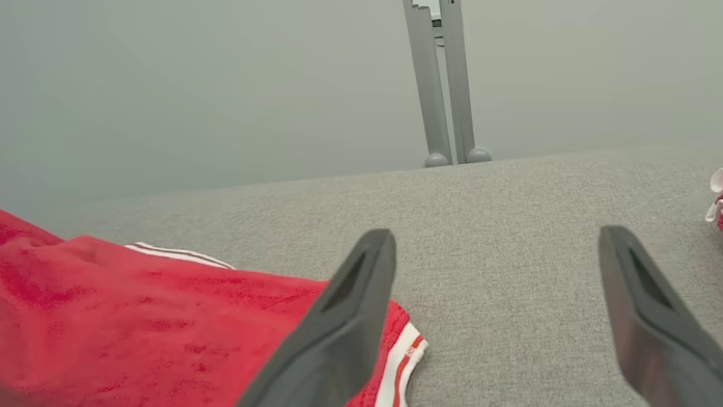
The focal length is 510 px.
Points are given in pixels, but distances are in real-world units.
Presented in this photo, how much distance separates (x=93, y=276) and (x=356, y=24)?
58.1cm

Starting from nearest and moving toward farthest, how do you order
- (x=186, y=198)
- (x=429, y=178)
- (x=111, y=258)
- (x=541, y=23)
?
1. (x=111, y=258)
2. (x=429, y=178)
3. (x=186, y=198)
4. (x=541, y=23)

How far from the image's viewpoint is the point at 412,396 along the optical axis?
26.4 cm

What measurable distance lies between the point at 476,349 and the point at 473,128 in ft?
1.874

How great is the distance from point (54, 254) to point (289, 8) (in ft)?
1.875

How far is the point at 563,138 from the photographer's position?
768 mm

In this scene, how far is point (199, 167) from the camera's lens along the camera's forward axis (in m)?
0.913

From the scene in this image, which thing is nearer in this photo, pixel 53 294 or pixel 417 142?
pixel 53 294

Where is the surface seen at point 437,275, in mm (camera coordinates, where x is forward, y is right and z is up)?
(339, 50, -49)

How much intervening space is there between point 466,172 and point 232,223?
209mm

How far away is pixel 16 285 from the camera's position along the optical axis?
0.252m

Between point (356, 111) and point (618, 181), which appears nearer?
point (618, 181)

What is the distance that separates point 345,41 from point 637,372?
0.740 meters

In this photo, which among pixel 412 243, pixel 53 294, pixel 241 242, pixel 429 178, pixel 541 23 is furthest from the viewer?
pixel 541 23

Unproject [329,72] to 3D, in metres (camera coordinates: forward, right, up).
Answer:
(0.792, -0.046, 0.195)

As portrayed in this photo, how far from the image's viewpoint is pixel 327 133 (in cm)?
84.3

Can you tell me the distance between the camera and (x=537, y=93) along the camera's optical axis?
74.4 centimetres

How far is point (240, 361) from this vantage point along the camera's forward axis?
9.15 inches

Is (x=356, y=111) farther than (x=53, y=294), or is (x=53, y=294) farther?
(x=356, y=111)

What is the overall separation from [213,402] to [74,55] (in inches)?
30.75

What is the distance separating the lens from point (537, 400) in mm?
243

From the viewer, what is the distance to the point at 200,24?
0.790 m

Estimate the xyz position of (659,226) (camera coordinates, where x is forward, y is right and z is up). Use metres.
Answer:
(0.335, 0.213, -0.017)
